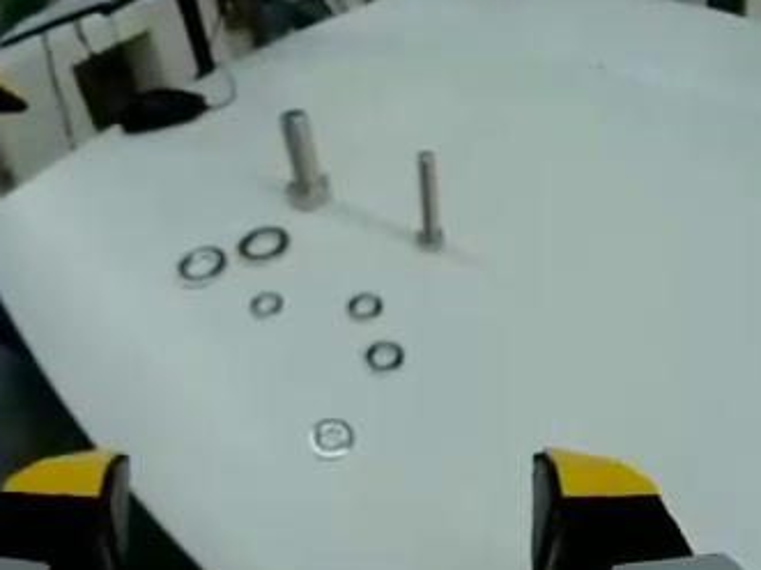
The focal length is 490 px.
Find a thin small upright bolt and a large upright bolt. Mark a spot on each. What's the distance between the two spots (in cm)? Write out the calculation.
Thin small upright bolt: pixel (428, 198), depth ≈ 27.5 cm
Large upright bolt: pixel (300, 159), depth ≈ 33.2 cm
Offset across the image ≈ 8.2 cm
Depth offset = 33.2 − 27.5 = 5.7 cm
Total distance = √(offset across the image² + depth offset²) = √(8.2² + 5.7²) = 10.0 cm
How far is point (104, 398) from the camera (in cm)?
24.5
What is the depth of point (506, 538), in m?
0.15
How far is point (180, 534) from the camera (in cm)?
17.7
